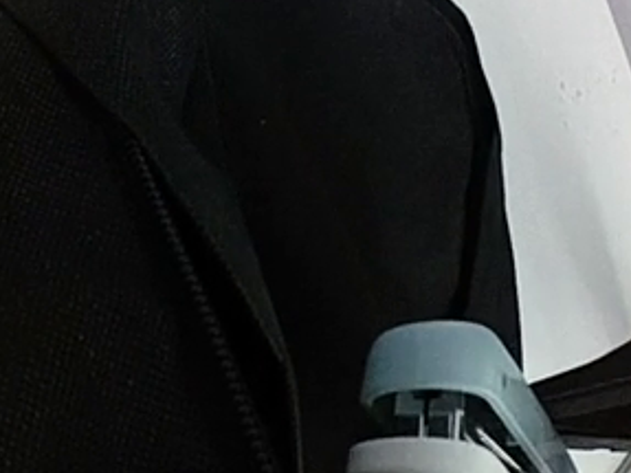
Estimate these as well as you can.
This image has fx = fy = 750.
How far does the camera sit from the spot at (412, 401)?
141 mm

How far does the camera sit from the spot at (36, 45)?
113 mm

Distance of the spot at (557, 364) from camera < 750 mm? Reply YES or NO.
YES

Depth reading at the spot at (16, 287)?
100 mm

What distance separates the spot at (91, 469) from the camera?
101 mm

distance camera the spot at (544, 339)
502 mm

